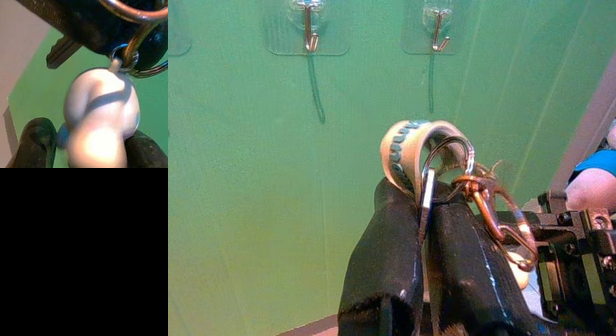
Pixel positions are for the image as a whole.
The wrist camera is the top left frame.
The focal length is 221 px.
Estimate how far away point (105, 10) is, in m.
0.062
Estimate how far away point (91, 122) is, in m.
0.070
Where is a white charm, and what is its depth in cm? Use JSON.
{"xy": [98, 129], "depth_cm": 6.8}
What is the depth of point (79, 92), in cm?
7.5
